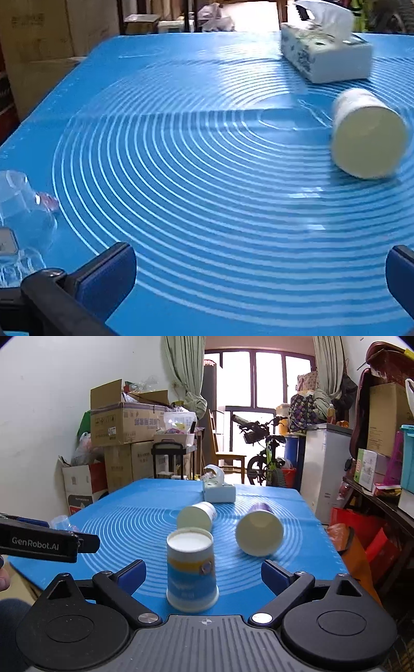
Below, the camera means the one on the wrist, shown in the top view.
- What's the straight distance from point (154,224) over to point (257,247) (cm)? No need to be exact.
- 8 cm
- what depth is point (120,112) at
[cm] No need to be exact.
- 49 cm
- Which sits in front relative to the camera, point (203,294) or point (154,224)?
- point (203,294)
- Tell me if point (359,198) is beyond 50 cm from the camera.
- no
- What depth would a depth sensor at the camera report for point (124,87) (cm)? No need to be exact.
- 55 cm
